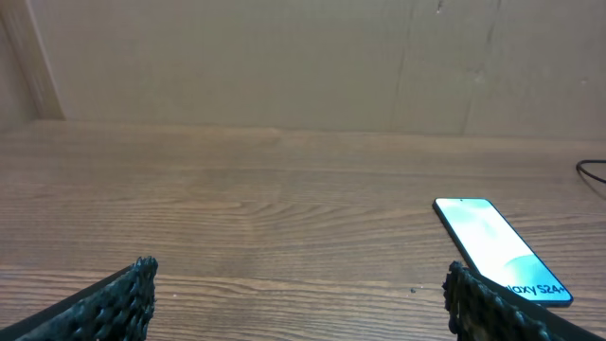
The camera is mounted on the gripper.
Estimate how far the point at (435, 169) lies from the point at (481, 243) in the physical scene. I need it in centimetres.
18.1 centimetres.

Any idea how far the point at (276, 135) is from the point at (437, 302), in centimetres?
40.4 centimetres.

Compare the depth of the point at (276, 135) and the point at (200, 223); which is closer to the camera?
The point at (200, 223).

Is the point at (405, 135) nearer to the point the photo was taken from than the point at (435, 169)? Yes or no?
No.

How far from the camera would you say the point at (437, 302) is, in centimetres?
28.1 centimetres.

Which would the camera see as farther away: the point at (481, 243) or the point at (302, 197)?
The point at (302, 197).

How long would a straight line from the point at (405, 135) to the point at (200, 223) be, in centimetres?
42.7 centimetres.

